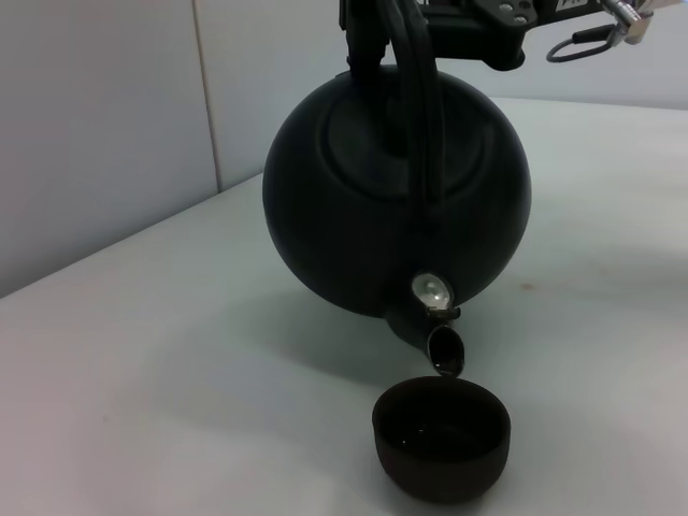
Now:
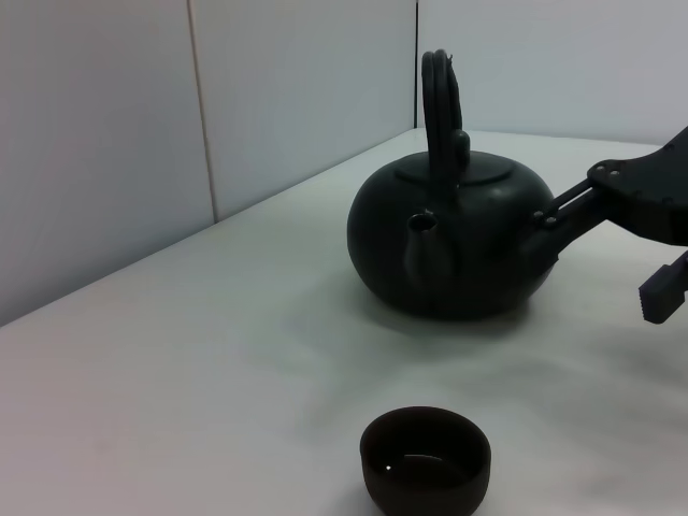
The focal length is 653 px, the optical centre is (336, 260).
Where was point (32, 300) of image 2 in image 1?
[33, 271]
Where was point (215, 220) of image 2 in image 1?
[219, 190]
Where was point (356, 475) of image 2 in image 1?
[368, 448]
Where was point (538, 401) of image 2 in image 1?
[556, 371]
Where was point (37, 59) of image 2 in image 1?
[30, 19]
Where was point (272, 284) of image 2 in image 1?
hidden
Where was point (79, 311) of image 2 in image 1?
[80, 282]
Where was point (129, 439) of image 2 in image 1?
[132, 411]
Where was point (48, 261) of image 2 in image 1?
[48, 231]
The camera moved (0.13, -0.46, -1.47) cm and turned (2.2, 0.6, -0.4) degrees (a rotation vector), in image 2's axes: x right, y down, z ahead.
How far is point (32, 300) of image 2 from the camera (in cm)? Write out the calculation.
In image 1: (33, 271)
Lens distortion: small
With the camera's turn undone = (33, 271) rotated by (-2.2, -0.6, 0.4) degrees = (24, 294)
Parallax in x = 24 - 32 = -8 px, too small to triangulate
Depth ~ 44.9 cm
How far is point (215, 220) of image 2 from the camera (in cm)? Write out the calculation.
In image 1: (219, 190)
Lens distortion: small
With the camera's turn undone = (219, 190) rotated by (-2.2, -0.6, 0.4) degrees = (213, 214)
Parallax in y = 214 - 220 = -6 px, too small to triangulate
Depth ~ 58.5 cm
